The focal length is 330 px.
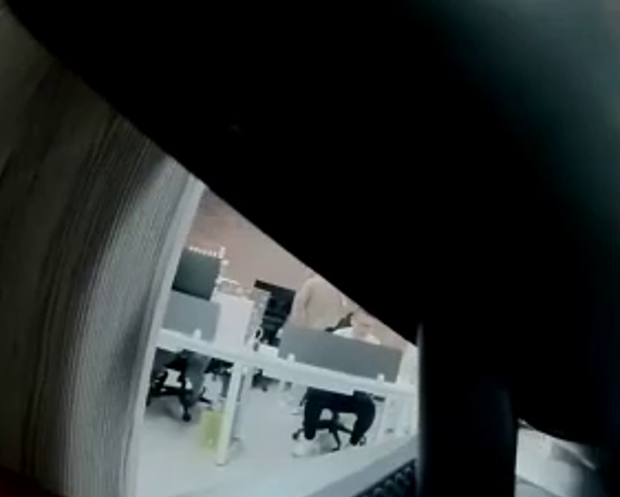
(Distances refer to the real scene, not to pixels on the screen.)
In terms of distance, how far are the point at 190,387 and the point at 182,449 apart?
60.6cm

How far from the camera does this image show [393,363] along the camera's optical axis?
214.0 cm

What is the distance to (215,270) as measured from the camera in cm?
238.6

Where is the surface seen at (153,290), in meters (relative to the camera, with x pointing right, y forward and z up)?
(-0.081, 0.176, -0.020)

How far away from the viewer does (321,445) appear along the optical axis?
8.685 feet

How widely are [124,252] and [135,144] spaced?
60mm

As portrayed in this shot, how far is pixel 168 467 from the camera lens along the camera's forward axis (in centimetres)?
191.9

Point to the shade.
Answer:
(340, 36)

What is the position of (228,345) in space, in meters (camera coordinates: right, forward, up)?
(-0.559, 2.255, -0.631)

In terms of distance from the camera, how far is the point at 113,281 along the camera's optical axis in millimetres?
177

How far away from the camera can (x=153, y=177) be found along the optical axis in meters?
0.19

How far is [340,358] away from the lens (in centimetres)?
215.7

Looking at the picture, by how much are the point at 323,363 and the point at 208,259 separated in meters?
1.05

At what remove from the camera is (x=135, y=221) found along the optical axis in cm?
18.2
